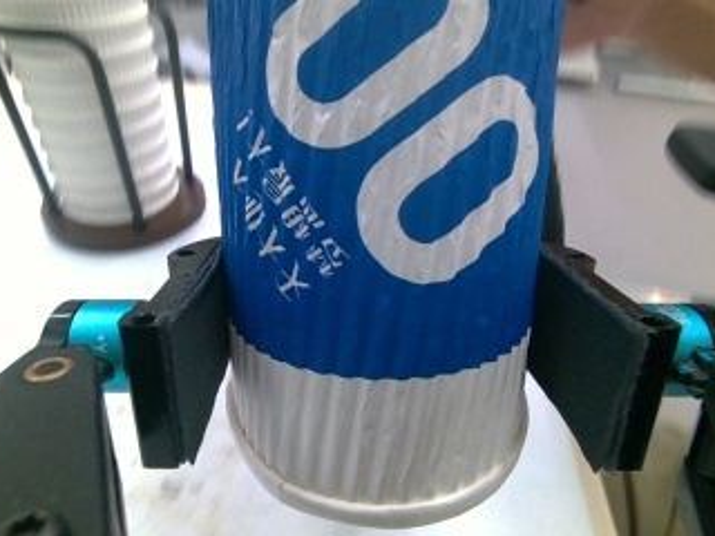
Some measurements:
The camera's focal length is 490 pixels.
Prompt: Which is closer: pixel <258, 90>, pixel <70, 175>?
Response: Pixel <258, 90> is nearer.

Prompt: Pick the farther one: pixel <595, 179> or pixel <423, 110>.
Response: Pixel <595, 179> lies farther out.

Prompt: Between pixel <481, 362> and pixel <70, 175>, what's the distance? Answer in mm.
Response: I'd say 289 millimeters.

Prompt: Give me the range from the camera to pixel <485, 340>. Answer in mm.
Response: Close to 76 millimeters.

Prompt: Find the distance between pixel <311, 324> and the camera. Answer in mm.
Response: Its depth is about 73 millimeters.

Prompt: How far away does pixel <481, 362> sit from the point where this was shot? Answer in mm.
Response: Somewhere near 77 millimeters.

